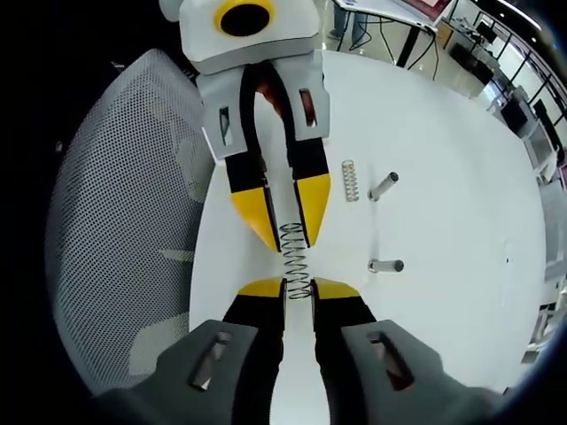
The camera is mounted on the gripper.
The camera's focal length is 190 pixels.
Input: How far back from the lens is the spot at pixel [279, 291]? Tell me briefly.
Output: In camera coordinates, the spot at pixel [279, 291] has a depth of 96mm.
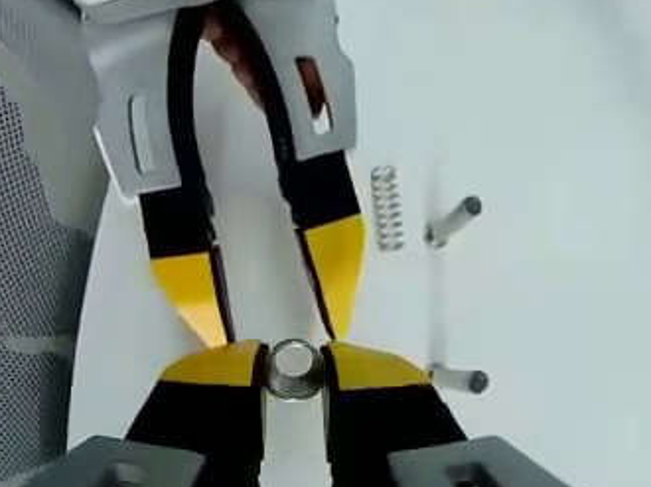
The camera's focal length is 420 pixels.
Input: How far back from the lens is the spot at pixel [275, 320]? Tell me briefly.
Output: In camera coordinates, the spot at pixel [275, 320] has a depth of 234mm.
